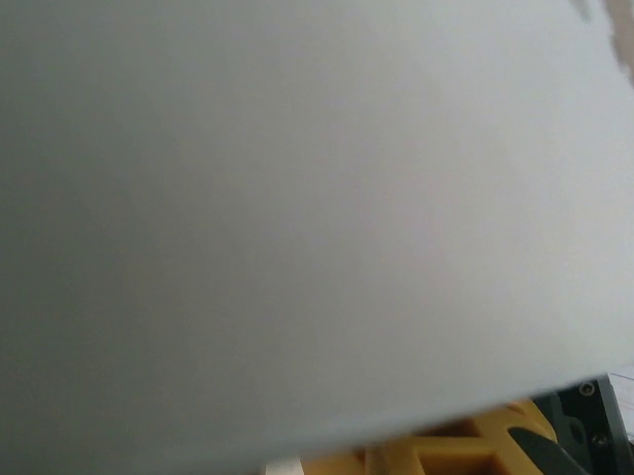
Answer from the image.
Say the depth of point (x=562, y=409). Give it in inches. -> about 4.8 inches
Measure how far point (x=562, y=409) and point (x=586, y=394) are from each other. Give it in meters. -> about 0.011 meters
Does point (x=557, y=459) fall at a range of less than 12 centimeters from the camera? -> yes
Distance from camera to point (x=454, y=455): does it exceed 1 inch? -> yes
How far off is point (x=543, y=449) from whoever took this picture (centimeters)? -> about 5.7 centimeters
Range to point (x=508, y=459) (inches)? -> about 2.2 inches
